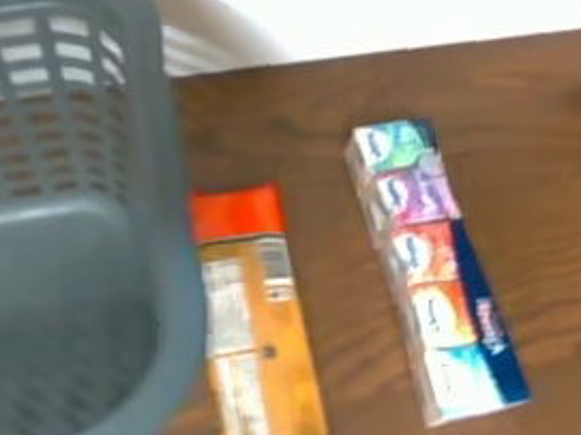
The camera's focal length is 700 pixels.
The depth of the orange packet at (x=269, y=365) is 55.7 centimetres.
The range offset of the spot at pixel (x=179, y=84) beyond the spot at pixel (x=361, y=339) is 10.8 centimetres.
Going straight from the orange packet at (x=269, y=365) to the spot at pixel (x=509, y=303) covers 22.9 centimetres.
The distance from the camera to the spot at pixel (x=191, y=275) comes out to 32.7 centimetres.
